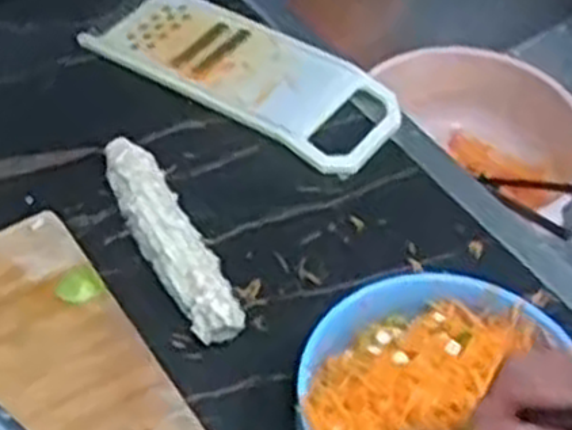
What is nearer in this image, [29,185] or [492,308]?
[492,308]

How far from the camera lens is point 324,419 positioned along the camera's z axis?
0.528 metres

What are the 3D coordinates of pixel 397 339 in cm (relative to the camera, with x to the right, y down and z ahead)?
(6.1, 6.8, 57.9)

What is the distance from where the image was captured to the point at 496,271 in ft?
2.182

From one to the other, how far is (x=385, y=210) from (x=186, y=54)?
0.664 ft

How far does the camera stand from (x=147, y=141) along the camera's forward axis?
72.2 cm

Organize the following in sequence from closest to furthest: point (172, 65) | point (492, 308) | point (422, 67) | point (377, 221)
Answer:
1. point (492, 308)
2. point (377, 221)
3. point (172, 65)
4. point (422, 67)

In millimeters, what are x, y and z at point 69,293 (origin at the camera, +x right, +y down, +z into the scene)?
(-127, 46, 615)

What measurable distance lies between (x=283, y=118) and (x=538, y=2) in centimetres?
58.1

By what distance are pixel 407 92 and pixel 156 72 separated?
32.6 centimetres

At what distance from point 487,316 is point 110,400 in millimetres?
211

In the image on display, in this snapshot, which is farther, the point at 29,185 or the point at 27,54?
the point at 27,54

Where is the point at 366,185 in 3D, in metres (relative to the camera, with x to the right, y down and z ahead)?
(0.053, -0.020, 0.698)

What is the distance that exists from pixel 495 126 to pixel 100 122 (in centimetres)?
40.4

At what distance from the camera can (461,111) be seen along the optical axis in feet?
3.259

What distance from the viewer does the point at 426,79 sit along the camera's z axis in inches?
38.87

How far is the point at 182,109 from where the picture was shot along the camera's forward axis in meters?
0.746

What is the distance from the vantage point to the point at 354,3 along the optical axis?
3.236ft

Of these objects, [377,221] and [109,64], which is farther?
[109,64]

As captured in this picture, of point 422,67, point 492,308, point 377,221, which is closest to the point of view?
point 492,308

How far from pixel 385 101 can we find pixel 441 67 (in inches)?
9.66

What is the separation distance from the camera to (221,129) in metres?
0.729

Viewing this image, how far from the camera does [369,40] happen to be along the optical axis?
1.019m
